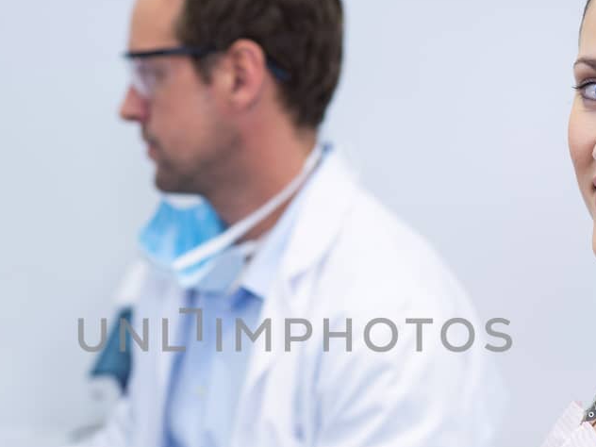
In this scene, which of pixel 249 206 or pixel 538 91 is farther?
pixel 538 91

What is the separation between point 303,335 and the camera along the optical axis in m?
1.43

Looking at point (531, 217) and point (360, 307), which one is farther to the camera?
point (531, 217)

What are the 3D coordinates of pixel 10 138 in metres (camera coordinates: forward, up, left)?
(2.20, 0.15, 0.51)

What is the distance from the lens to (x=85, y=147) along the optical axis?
7.13 feet

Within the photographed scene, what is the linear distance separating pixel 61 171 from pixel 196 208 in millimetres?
541

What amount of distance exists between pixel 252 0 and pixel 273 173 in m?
0.23

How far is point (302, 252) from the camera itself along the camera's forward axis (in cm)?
148

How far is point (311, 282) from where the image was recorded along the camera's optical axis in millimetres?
1461

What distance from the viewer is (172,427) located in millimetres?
1610

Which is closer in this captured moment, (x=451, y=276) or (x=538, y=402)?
(x=451, y=276)

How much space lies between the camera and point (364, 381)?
134 cm

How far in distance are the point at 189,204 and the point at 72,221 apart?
505 mm

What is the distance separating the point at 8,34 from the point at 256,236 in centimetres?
78

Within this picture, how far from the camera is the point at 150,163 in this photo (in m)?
2.16

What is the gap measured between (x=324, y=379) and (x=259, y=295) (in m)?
0.22

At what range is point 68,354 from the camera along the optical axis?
2212 millimetres

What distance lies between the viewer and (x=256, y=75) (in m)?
1.63

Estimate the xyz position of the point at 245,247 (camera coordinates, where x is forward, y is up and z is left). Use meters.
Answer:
(1.61, -0.03, 0.07)

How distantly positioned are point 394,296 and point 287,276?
133mm

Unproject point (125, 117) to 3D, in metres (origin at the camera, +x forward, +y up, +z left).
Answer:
(1.67, 0.14, 0.23)
